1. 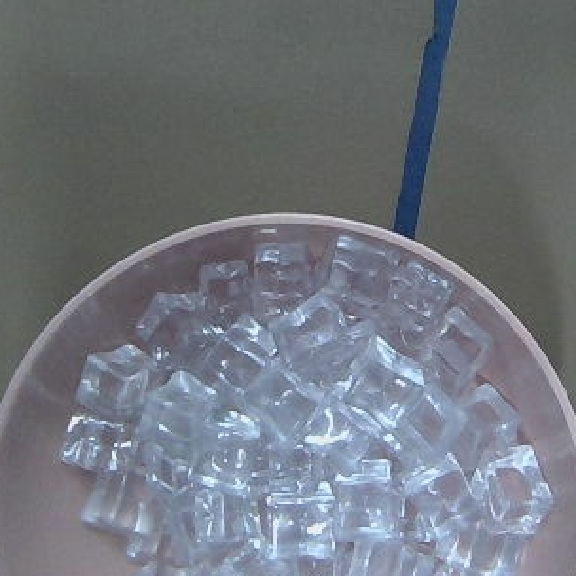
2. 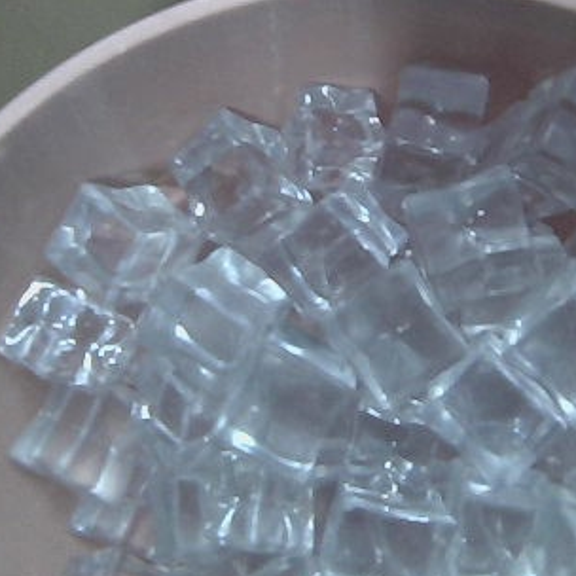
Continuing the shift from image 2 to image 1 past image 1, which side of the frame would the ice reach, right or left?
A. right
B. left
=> B.
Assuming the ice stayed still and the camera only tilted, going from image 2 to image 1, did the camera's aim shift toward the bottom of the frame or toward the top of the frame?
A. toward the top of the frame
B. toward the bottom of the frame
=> A.
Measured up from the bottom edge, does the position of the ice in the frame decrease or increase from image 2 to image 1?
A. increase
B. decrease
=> B.
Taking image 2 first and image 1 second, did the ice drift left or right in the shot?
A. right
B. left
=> B.
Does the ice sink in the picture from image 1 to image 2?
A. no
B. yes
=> A.
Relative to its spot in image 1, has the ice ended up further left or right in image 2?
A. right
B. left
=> A.
